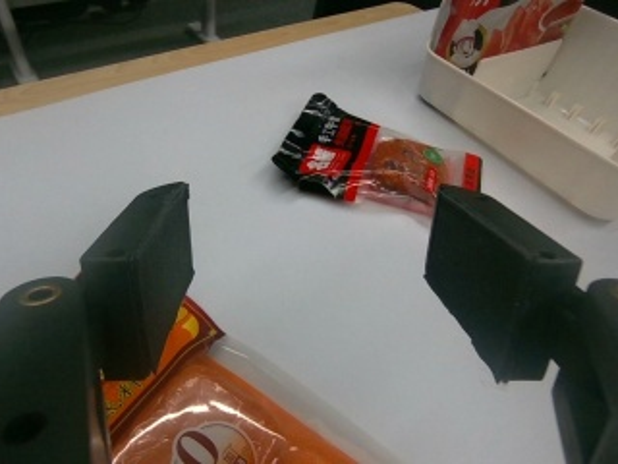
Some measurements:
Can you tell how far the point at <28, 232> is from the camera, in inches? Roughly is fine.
The camera is 10 inches from the point at <28, 232>.

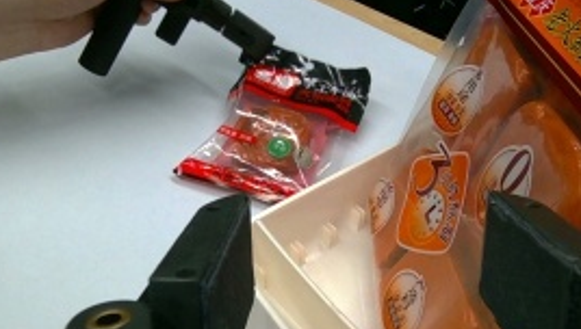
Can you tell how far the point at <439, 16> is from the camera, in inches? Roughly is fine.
The camera is 75 inches from the point at <439, 16>.

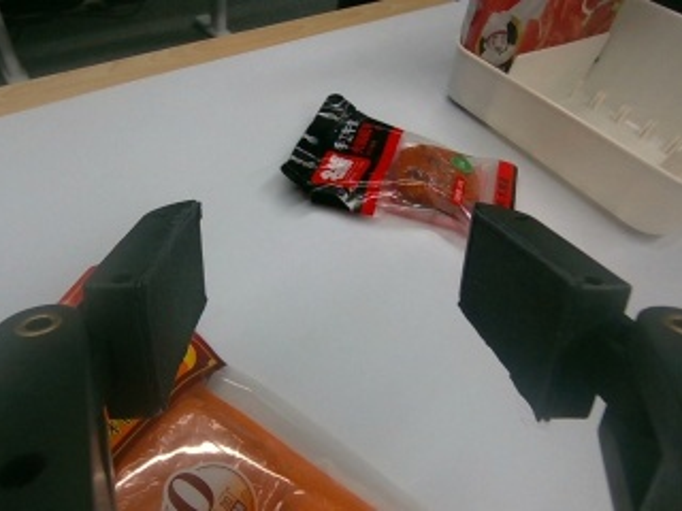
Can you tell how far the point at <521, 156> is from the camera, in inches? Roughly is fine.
The camera is 15 inches from the point at <521, 156>.

